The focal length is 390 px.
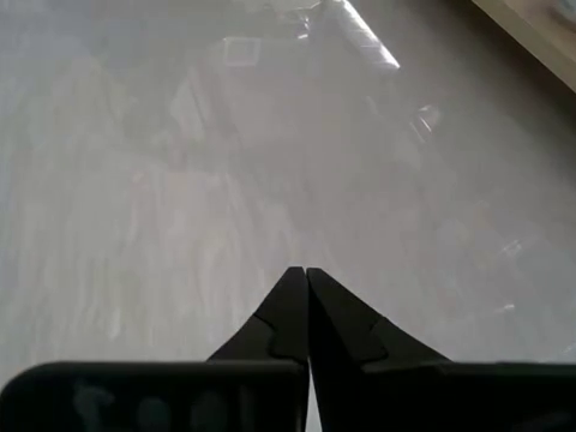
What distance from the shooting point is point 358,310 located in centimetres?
7.8

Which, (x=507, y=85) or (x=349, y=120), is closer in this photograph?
(x=349, y=120)

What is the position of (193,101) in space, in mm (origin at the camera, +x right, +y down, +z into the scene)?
(-51, -62, 207)

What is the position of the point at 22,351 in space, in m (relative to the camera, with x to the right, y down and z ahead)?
(-0.083, 0.042, 0.116)

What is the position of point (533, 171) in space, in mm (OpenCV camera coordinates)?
(150, -28, 243)

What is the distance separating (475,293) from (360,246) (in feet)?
0.180

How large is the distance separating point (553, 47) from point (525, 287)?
0.538ft

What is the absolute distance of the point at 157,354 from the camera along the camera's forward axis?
12.6 cm

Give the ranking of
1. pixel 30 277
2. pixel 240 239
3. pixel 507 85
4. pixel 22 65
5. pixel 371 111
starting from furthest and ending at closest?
pixel 507 85 → pixel 371 111 → pixel 22 65 → pixel 240 239 → pixel 30 277

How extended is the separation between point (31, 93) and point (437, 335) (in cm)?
21.5

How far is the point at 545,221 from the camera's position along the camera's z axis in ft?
0.712

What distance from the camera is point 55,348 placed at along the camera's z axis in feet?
0.390

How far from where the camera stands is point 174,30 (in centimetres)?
24.4

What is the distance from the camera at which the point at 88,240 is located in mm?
144

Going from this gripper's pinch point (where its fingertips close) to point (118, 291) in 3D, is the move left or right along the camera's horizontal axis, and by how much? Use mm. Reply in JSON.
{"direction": "left", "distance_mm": 66}

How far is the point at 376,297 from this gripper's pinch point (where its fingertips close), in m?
0.062

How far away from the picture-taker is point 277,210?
6.91 inches

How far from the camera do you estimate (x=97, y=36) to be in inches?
8.72

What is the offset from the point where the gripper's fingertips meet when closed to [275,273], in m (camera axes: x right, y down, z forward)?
(-0.010, 0.004, 0.047)

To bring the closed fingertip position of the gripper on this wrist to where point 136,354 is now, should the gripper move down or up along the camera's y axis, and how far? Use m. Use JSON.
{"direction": "down", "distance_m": 0.026}

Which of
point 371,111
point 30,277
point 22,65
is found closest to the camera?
point 30,277

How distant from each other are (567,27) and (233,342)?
1.083 feet

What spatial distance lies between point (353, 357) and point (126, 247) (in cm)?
11.2

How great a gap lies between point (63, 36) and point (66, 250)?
145mm

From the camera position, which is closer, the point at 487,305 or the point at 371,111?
the point at 487,305

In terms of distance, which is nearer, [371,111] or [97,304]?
[97,304]

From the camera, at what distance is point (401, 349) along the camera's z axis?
0.063 m
